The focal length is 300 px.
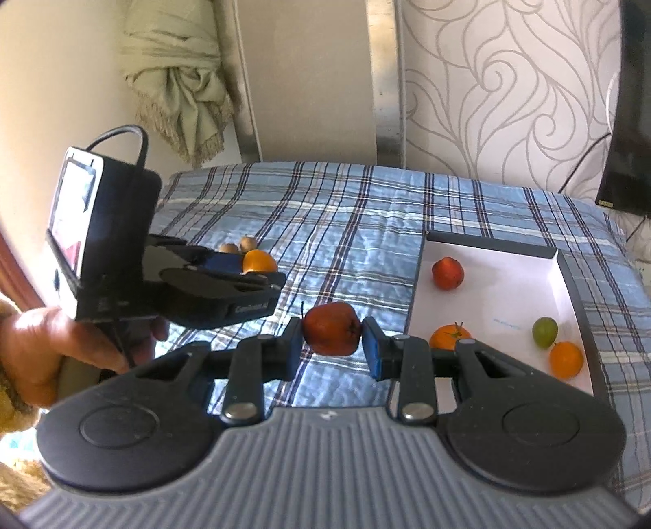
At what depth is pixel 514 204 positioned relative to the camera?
43.5cm

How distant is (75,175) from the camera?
10.4 cm

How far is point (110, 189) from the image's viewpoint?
9.6cm

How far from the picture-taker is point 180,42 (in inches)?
17.48

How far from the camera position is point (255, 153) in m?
0.694

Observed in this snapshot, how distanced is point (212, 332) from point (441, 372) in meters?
0.263

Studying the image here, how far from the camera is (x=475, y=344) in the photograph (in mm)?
83

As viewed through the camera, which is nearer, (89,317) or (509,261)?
(89,317)

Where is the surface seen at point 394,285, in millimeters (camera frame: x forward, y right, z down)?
(324, 70, 39)

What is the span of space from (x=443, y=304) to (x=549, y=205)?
316 millimetres

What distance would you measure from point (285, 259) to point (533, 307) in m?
0.299

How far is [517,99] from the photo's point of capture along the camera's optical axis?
0.476 m

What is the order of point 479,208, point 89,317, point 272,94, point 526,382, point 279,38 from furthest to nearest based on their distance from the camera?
point 272,94 → point 279,38 → point 479,208 → point 89,317 → point 526,382

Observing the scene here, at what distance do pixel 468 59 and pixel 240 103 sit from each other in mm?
507

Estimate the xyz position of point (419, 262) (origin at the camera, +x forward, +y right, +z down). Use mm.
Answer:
(307, 93, 13)

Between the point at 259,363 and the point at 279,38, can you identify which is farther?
the point at 279,38

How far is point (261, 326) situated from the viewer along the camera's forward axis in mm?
296

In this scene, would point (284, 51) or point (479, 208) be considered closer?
point (479, 208)

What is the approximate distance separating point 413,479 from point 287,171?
1.779ft

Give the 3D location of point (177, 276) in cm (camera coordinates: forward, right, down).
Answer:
(15.0, -8.4, 1.4)

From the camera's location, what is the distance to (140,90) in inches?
17.97

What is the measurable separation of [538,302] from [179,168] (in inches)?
30.46

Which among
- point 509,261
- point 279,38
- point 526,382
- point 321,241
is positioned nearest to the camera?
point 526,382
